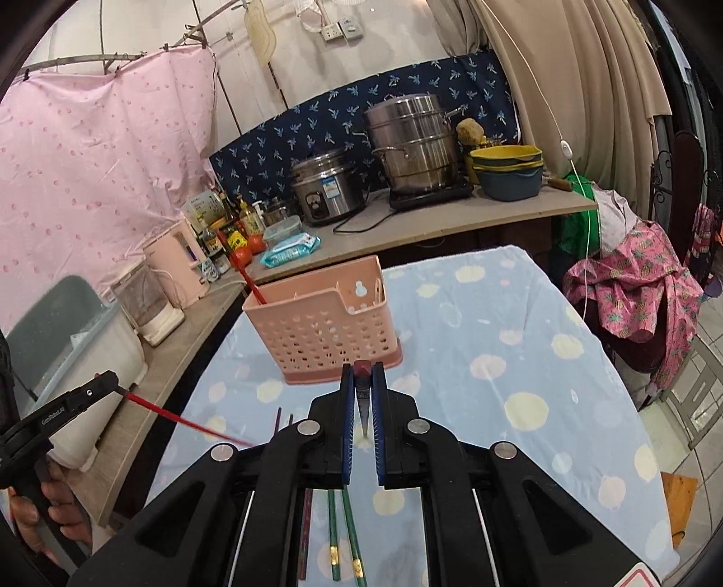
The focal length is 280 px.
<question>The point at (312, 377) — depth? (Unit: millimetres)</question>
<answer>Looks like 405 millimetres.</answer>
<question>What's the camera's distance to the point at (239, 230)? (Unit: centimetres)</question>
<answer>113.8 centimetres, roughly.</answer>
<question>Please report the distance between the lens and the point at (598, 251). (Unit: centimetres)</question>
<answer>It's 65.5 centimetres away.</answer>
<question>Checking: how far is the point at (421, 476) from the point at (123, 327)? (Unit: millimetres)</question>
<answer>The distance is about 679 millimetres.</answer>
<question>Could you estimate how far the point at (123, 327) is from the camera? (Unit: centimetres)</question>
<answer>Its depth is about 45.5 centimetres.</answer>
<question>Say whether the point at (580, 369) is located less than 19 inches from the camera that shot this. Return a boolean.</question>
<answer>true</answer>
